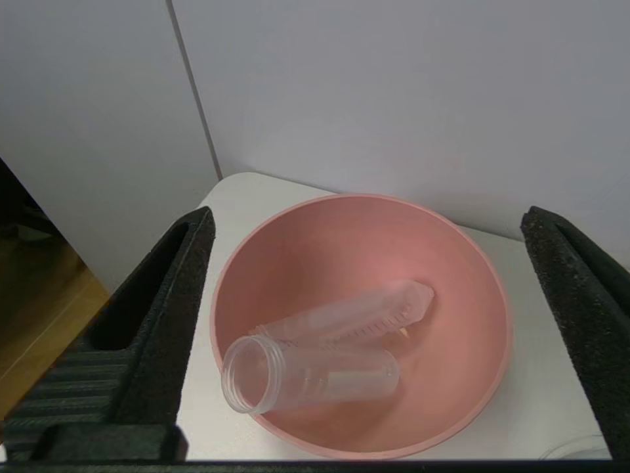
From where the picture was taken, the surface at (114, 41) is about 13.0 inches away.
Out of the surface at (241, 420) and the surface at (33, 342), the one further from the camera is the surface at (33, 342).
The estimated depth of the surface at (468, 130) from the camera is 10.7 inches.
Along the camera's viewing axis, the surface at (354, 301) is 10.0 inches out.
